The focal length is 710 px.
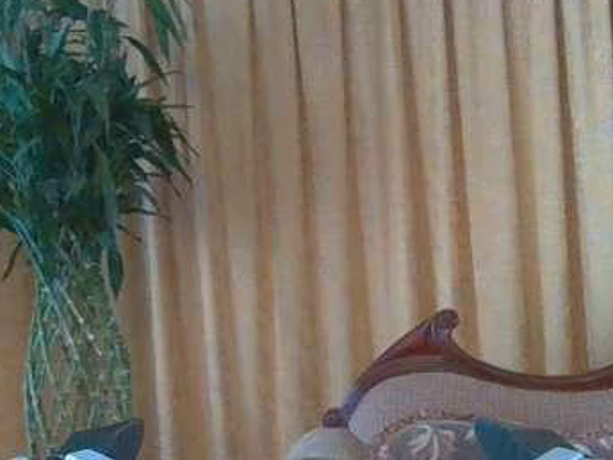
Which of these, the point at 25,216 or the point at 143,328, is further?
the point at 143,328

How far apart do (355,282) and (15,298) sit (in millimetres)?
1332

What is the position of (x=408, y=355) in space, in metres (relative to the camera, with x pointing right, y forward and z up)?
(0.273, 1.875, -0.338)

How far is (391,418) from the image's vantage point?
1.758 m

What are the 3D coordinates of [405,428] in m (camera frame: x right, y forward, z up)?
(0.231, 1.632, -0.467)

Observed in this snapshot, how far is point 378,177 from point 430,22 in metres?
0.544

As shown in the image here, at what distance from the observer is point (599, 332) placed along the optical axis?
7.507 ft

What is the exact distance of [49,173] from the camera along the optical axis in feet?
5.986

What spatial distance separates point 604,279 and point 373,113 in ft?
3.062

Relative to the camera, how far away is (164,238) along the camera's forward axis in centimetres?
258.6

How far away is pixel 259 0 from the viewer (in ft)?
8.322

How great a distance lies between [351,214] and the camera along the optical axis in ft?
8.107

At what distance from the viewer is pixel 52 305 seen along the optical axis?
188.4 cm

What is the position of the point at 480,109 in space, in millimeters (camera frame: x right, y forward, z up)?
(574, 2379, 396)

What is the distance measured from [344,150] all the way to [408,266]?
460 millimetres

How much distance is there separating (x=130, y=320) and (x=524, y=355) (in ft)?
4.572

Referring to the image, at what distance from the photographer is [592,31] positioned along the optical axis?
2298 millimetres

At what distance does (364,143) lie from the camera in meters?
2.462

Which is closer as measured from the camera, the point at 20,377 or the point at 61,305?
the point at 61,305

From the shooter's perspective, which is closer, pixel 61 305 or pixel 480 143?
pixel 61 305

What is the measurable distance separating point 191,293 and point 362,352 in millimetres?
657
